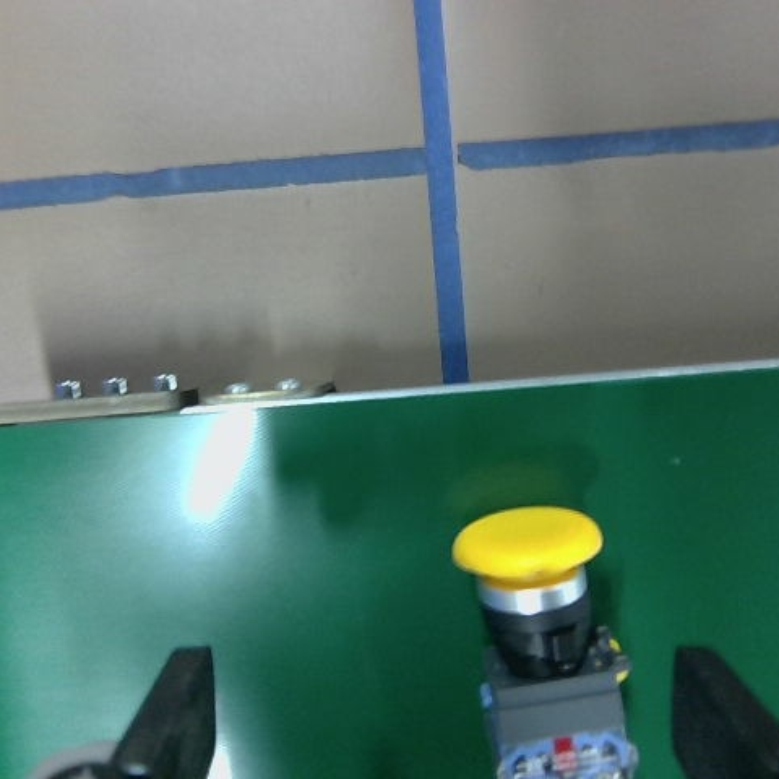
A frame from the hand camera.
How far the fingers are from the yellow-capped button?
Answer: about 5.7 cm
